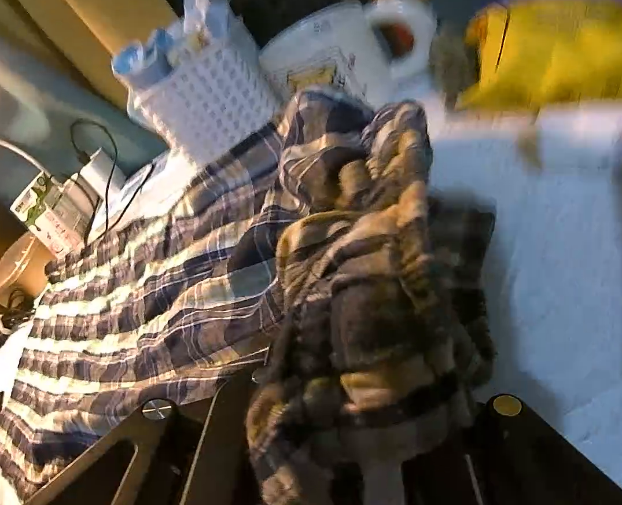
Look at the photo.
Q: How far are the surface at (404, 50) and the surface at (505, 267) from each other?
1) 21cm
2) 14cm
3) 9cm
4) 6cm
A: 1
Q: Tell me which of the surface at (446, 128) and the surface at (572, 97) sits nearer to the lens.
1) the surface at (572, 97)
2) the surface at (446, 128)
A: 1
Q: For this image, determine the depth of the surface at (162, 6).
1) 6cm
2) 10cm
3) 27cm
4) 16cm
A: 3
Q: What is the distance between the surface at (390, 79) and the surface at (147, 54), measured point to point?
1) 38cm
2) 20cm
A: 2
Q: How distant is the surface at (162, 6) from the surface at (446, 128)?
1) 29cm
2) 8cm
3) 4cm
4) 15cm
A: 1
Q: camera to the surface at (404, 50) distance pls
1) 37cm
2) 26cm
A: 2
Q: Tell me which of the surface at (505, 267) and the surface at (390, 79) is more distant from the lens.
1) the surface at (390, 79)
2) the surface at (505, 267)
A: 1
